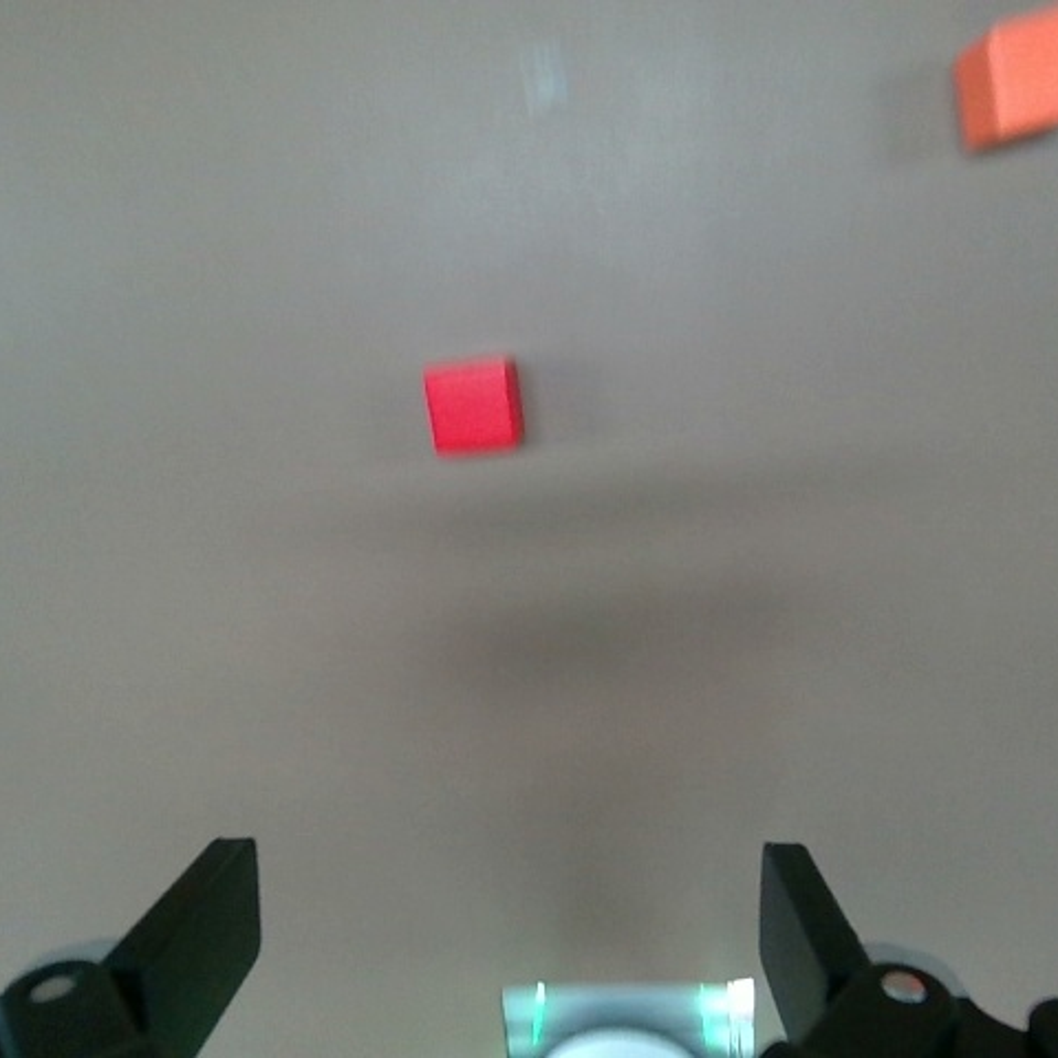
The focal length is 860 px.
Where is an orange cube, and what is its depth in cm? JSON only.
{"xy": [1028, 78], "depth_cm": 43.4}
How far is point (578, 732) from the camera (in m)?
0.598
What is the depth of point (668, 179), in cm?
49.6
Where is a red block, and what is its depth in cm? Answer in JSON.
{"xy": [474, 395], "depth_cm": 49.1}
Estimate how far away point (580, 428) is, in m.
0.540
